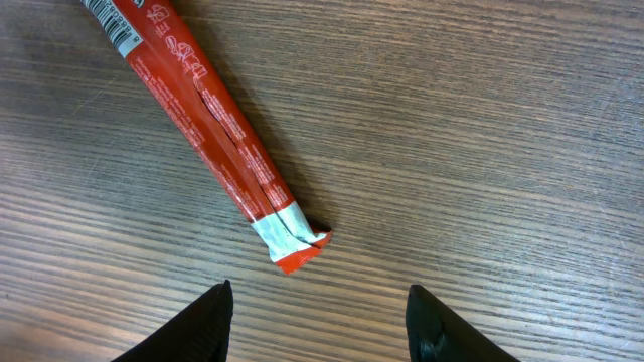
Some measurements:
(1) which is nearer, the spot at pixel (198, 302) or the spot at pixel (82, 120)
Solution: spot at pixel (198, 302)
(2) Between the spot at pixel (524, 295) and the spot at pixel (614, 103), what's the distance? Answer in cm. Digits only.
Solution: 8.9
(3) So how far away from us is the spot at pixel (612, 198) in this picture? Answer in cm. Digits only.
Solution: 12.5
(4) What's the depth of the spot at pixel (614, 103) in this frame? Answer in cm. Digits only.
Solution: 11.2
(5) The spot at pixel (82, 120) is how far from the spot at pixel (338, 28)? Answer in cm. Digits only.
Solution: 12.6
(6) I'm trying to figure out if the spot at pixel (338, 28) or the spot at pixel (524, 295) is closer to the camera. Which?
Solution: spot at pixel (338, 28)
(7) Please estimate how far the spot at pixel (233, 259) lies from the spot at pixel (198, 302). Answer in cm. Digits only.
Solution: 9.4
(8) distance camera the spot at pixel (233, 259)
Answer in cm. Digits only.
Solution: 17.1
